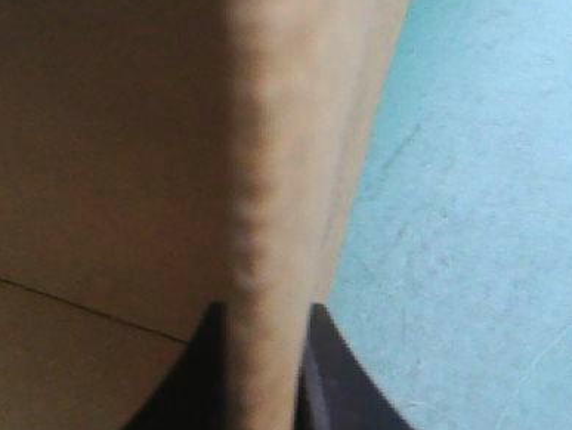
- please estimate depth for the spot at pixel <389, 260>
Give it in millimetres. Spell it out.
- two hundred fifty millimetres
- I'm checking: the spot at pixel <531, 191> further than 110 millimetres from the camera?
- yes
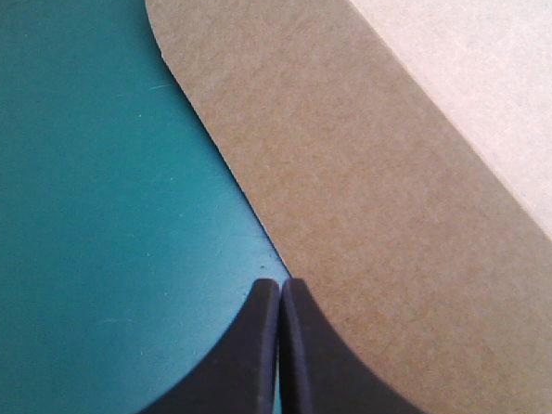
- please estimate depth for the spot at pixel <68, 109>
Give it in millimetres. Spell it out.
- two hundred sixty-two millimetres
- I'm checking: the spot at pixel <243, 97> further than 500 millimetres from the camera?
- no
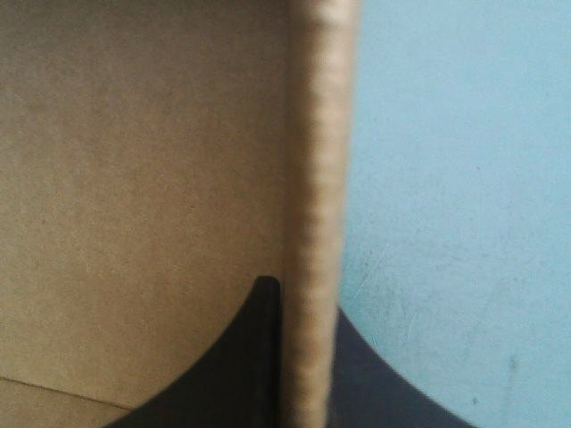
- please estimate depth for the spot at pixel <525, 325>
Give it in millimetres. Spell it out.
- three hundred fifteen millimetres
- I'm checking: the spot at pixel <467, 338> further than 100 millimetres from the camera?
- yes
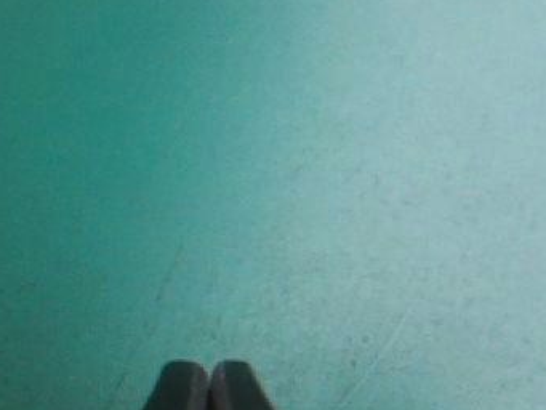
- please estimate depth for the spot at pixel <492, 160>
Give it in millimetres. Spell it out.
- three hundred twelve millimetres
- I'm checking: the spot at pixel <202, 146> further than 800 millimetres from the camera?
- no
